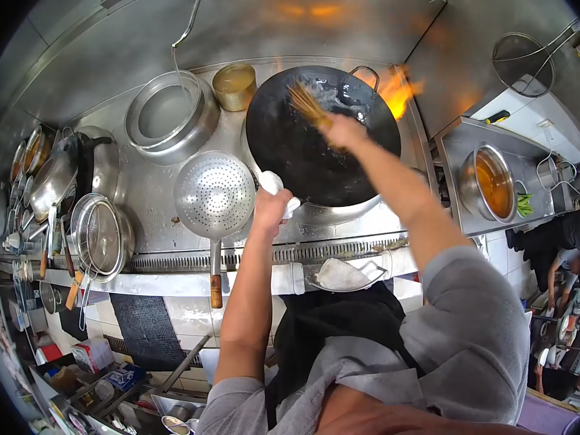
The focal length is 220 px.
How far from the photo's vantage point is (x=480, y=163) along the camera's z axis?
592 mm

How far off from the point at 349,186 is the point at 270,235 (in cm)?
28.5

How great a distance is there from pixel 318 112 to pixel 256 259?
437mm

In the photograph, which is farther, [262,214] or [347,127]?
[347,127]

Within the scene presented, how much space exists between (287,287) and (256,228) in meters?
0.29

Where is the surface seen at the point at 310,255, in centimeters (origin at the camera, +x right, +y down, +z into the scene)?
(6.7, 12.7, 72.7)

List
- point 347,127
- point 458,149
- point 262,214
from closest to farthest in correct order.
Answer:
1. point 262,214
2. point 347,127
3. point 458,149

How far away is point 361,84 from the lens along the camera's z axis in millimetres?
597

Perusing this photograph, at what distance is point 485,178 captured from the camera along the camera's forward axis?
0.57 metres

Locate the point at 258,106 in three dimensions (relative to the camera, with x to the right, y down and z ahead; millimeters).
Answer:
(-89, -302, 549)

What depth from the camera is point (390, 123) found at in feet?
1.90

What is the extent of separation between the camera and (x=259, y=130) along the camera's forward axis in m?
0.56

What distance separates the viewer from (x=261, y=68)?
0.79 metres

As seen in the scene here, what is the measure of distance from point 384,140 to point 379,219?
0.83 meters

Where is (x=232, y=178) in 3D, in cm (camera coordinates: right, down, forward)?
(-17.7, -12.1, 66.4)

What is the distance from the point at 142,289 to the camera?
62.5 centimetres

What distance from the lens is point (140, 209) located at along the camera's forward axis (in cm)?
71.8

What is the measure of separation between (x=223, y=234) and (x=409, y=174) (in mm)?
515

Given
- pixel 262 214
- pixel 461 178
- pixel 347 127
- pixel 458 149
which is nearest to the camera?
pixel 262 214

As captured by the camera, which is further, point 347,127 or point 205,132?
point 205,132

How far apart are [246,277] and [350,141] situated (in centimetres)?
36.2

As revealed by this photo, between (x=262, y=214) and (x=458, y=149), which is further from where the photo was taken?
(x=458, y=149)

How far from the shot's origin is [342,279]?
62.2 cm
